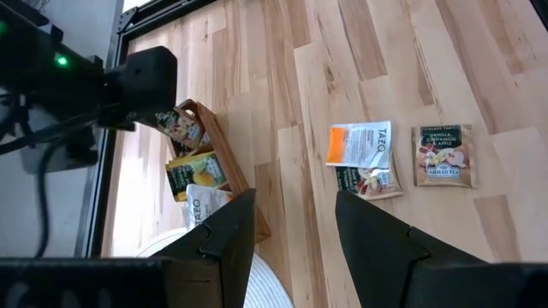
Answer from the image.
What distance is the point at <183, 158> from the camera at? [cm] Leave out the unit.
41
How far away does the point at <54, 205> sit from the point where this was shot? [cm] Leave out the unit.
201
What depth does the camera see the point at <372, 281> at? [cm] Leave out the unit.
8
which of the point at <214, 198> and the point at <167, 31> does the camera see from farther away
point at <167, 31>
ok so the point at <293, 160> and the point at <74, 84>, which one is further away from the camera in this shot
point at <293, 160>
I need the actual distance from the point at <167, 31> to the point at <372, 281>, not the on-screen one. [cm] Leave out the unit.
71
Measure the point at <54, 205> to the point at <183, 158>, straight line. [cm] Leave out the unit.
221
